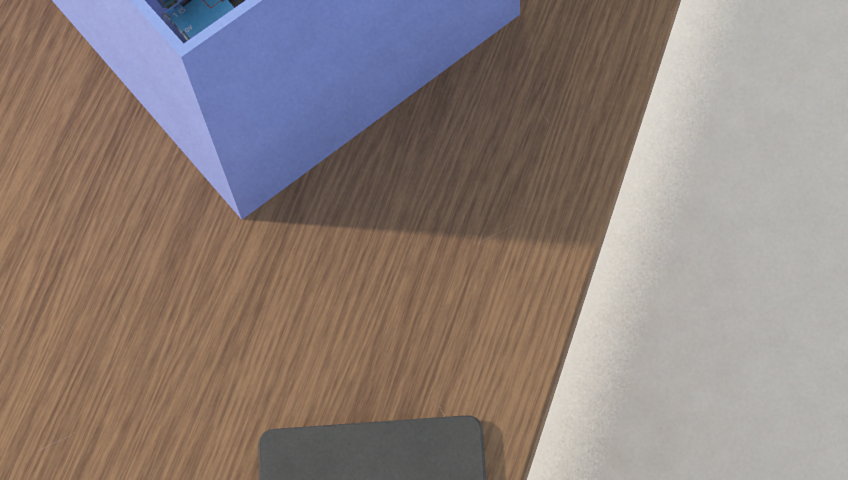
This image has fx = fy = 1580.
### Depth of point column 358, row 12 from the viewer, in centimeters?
Point column 358, row 12 sits 102.0 cm from the camera.

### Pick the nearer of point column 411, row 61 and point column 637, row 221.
In this photo, of point column 411, row 61 and point column 637, row 221, the one closer to the camera is point column 411, row 61.

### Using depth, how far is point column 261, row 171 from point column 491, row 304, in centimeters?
In the real scene, point column 261, row 171 and point column 491, row 304 are separated by 18.3 cm, point to point.

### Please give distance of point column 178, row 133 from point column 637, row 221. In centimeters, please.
The vector from point column 178, row 133 to point column 637, row 221 has a length of 103.9 cm.

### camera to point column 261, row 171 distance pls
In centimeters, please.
In this image, the depth of point column 261, row 171 is roughly 108.8 cm.

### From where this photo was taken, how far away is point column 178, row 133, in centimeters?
In this image, the depth of point column 178, row 133 is roughly 111.0 cm.

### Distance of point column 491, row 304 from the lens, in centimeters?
Point column 491, row 304 lies at roughly 108.2 cm from the camera.

